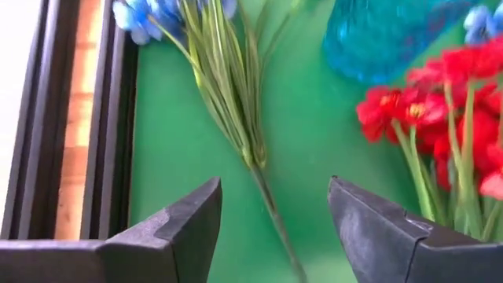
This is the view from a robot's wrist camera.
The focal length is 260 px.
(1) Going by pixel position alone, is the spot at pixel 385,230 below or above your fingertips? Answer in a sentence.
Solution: The spot at pixel 385,230 appears below the fingertips in the image.
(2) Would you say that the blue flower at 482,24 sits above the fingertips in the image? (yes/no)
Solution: Yes.
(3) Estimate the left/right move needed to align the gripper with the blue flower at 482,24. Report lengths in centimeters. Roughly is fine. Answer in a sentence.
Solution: Laterally, the blue flower at 482,24 lies away from the gripper tips by 15 centimeters right.
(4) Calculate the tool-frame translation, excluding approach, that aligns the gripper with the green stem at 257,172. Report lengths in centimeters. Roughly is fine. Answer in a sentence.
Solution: To center the green stem at 257,172 on the tool axis, the gripper moves 1 centimeter left and 2 centimeters down.
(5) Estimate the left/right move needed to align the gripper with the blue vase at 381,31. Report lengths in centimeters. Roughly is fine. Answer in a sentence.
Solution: Laterally, the blue vase at 381,31 lies away from the gripper tips by 6 centimeters right.
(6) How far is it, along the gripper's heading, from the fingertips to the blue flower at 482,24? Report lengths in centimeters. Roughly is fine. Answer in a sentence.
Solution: The remaining forward travel before the fingers are even with the blue flower at 482,24 is 9 centimeters.
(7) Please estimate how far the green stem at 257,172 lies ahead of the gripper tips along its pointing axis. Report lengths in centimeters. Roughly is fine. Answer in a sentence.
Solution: To be level with the green stem at 257,172, the gripper must still advance 6 centimeters.
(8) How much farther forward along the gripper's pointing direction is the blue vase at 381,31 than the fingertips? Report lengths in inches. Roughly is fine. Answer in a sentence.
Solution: Depth-wise, along the approach, the blue vase at 381,31 lies in front of the fingers by 2 inches.
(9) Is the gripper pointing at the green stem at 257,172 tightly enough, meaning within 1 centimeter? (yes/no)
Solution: No
